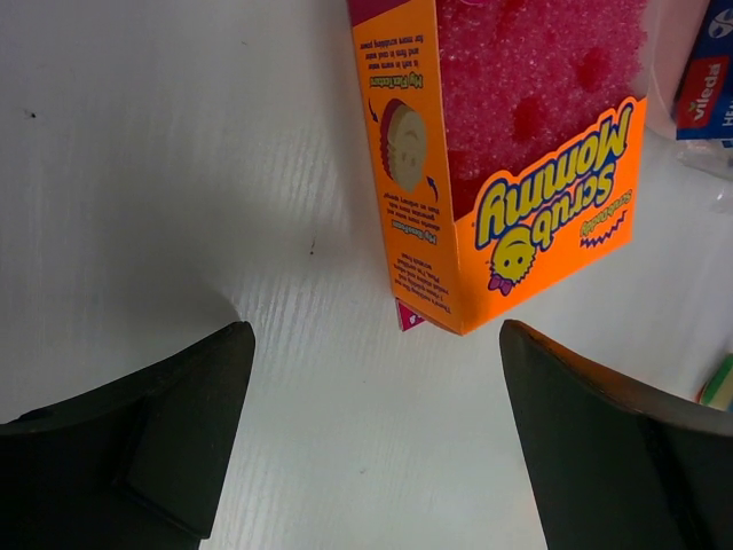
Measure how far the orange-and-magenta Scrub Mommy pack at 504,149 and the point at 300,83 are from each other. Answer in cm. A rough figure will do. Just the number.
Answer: 7
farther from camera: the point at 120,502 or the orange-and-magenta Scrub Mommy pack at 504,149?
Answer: orange-and-magenta Scrub Mommy pack at 504,149
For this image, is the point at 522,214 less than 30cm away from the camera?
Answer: yes
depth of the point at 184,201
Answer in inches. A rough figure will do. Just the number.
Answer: 5
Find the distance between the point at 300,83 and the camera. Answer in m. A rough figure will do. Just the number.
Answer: 0.14
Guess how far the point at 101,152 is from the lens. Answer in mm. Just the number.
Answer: 115
